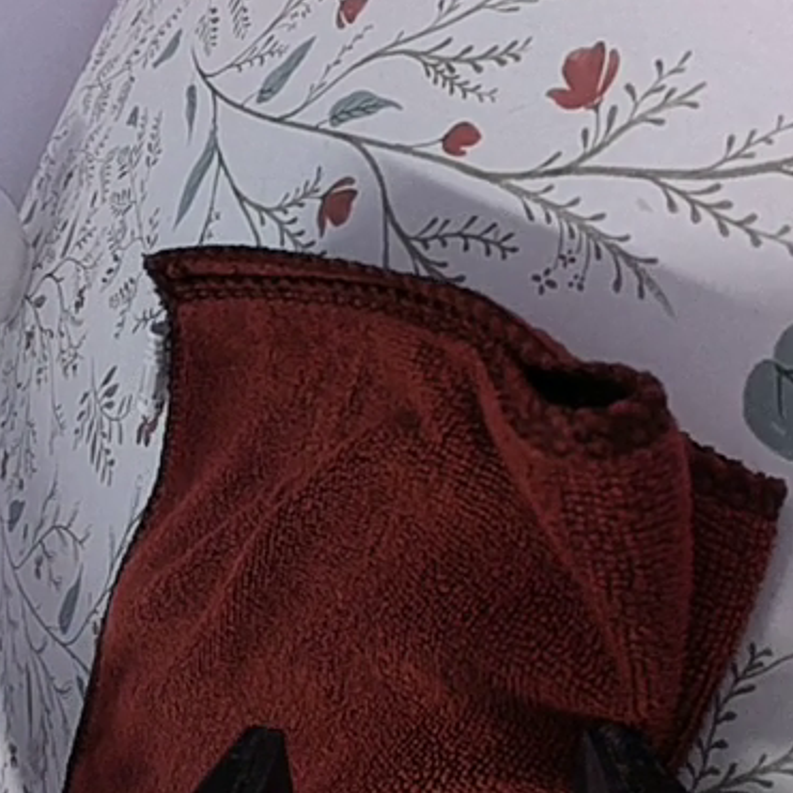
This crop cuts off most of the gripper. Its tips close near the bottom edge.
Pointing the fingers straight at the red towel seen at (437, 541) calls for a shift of 1 millimeter to the right and 8 millimeters up.
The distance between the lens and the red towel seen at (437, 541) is 126 millimeters.
